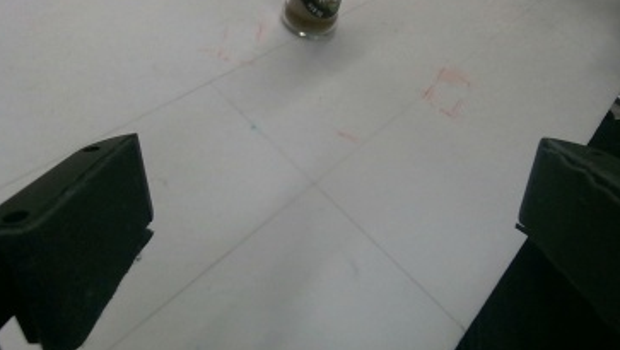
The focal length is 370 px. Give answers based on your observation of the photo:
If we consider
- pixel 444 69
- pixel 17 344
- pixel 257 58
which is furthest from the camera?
pixel 444 69

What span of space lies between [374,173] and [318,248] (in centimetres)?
6.0

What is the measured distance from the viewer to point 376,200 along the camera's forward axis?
0.211 m

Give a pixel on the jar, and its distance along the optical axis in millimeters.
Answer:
[316, 4], 253 millimeters

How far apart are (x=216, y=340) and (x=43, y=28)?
21.3 centimetres

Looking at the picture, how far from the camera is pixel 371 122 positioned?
0.241m

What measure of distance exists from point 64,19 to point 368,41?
204 mm

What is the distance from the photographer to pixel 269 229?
189mm

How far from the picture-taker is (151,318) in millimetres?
157

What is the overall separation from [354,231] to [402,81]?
127mm

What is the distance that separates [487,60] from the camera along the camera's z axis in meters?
0.302

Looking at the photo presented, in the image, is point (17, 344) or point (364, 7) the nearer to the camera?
point (17, 344)

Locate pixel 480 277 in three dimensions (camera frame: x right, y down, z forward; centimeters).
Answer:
(9.3, 5.6, 20.0)

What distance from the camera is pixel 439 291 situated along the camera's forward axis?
0.625ft

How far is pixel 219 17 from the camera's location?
0.863ft

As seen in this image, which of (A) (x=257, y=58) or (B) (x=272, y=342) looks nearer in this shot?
(B) (x=272, y=342)

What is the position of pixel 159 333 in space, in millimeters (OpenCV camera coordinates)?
(-63, 67, 154)

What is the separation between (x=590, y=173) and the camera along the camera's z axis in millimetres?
69
